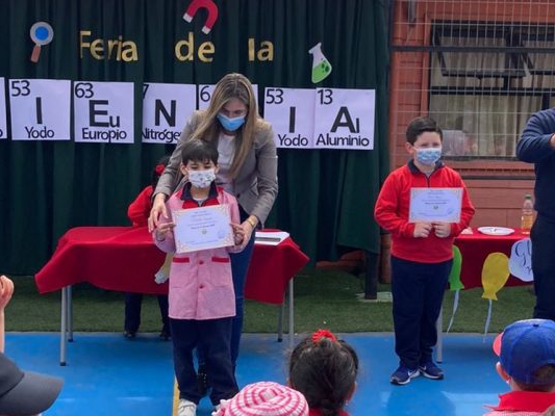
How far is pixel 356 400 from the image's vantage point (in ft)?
14.9

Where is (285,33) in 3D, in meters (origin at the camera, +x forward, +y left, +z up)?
(6.51, -0.06, 1.25)

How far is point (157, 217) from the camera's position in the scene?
397cm

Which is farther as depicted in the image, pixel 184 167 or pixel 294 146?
pixel 294 146

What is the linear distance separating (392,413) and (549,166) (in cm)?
140

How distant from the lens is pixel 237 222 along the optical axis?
13.4 feet

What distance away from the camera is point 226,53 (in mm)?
6444

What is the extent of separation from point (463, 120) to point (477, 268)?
95.0 inches

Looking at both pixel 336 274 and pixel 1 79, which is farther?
pixel 336 274

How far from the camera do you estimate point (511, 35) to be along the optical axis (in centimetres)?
728

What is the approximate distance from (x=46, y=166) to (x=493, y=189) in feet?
11.6

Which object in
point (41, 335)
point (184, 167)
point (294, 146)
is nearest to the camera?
point (184, 167)

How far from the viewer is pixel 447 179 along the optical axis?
4.63 metres

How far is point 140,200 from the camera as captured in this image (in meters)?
5.29

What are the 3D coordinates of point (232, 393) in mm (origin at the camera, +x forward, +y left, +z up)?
(4148, 204, -848)

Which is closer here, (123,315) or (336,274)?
(123,315)

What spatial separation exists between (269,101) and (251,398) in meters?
4.46

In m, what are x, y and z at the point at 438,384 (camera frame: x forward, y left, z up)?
(4.81, -0.85, -0.93)

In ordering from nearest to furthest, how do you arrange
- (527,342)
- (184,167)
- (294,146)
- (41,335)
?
(527,342) < (184,167) < (41,335) < (294,146)

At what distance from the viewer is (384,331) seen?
583 cm

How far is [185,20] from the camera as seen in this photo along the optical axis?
6376 millimetres

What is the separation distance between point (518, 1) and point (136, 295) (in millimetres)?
3945

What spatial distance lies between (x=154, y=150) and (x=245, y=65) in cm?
89
